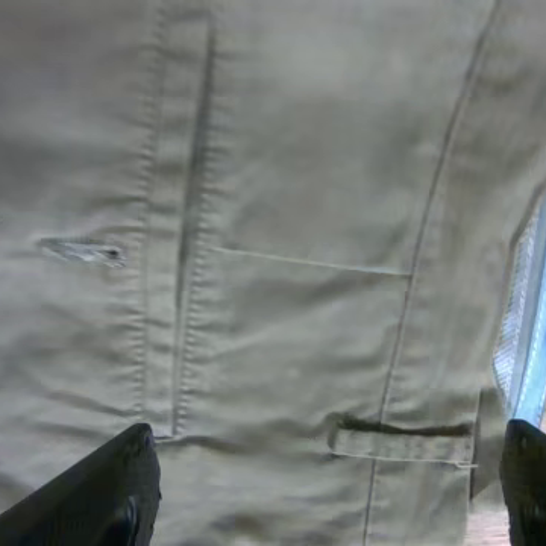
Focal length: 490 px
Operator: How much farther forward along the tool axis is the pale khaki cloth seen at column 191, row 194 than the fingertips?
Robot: roughly 96 millimetres
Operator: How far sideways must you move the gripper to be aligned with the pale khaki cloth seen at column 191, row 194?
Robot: left: 49 millimetres
